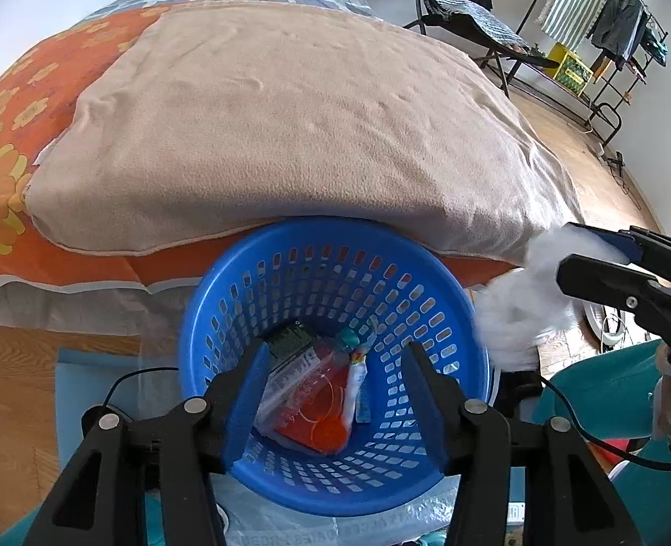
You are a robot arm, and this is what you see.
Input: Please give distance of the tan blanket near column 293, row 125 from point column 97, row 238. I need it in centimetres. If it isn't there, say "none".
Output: 19.3
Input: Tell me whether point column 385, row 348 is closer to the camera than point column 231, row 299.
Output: no
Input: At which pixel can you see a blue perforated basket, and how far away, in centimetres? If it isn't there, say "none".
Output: column 243, row 314, 31.1 cm
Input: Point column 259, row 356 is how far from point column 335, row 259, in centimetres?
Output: 21.1
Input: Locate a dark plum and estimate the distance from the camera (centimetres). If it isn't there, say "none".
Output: none
